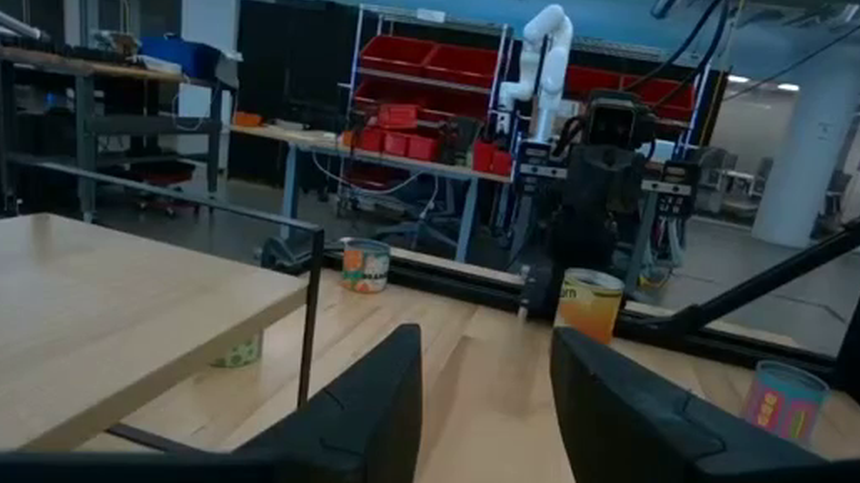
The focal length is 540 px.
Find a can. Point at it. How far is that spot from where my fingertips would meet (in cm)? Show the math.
Where the fingertips would meet: at (497, 357), depth ≈ 11.0 cm
Can: at (590, 293), depth ≈ 58.2 cm
Ahead = object depth - fingertip depth = 58.2 - 11.0 = 47.2 cm
Right of the fingertips ≈ 14.3 cm
Down from the fingertips ≈ 1.4 cm
Distance = √(ahead² + right² + down²) = √(47.2² + 14.3² + 1.4²) = 49.3 cm
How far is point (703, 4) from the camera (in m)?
3.953
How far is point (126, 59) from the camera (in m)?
3.514
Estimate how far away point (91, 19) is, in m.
4.090
